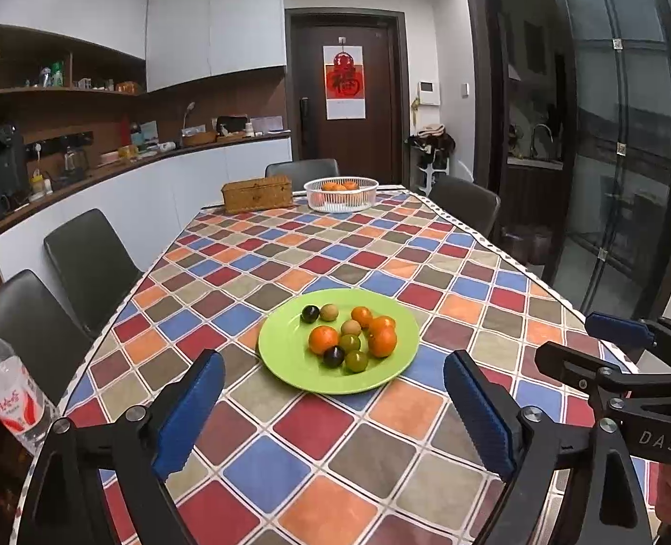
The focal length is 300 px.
Straight-line distance, the woven box at pixel (x=258, y=194) to the white basket at pixel (x=341, y=195)? In m, please. Answer: 0.31
Find the difference in distance from the camera, pixel (x=300, y=173) versus the woven box at pixel (x=258, y=194). In m, please. Answer: 0.35
If you measured straight from the green plate at pixel (x=289, y=364) to pixel (x=157, y=387) with a ruler, what would you get? In m, please. Answer: 0.19
Where along the depth axis is the white basket at pixel (x=341, y=195), counting from the camera? In m, please. Answer: 0.91
Please give distance of pixel (x=452, y=172) from pixel (x=370, y=140). In m, please. Answer: 0.75
What depth does the camera see pixel (x=351, y=130) at? In m, please. Answer: 2.33
Give the depth of pixel (x=370, y=140) relative to the camera. In m, please. Answer: 2.39
How far does the camera sit from pixel (x=157, y=387)? In m, please. Answer: 0.33
